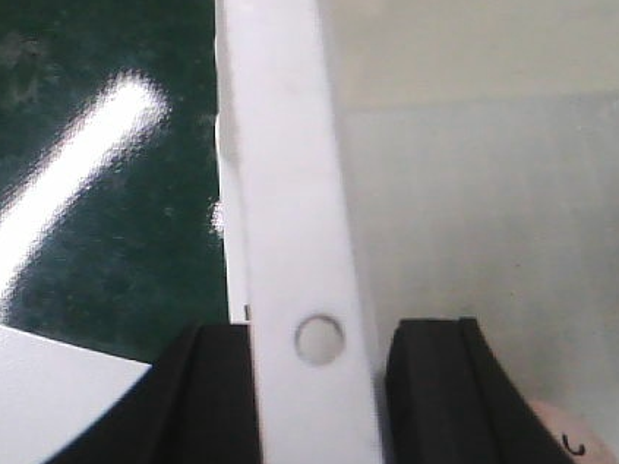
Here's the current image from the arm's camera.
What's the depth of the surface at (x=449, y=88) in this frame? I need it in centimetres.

34.6 cm

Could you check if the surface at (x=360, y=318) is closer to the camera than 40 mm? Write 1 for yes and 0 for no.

0

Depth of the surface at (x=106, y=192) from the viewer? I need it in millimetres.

417 mm

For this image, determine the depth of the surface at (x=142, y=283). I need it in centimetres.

39.9 cm

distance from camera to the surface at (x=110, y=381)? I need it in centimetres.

34.0 cm

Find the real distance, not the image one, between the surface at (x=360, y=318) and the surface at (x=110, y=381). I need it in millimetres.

273 mm

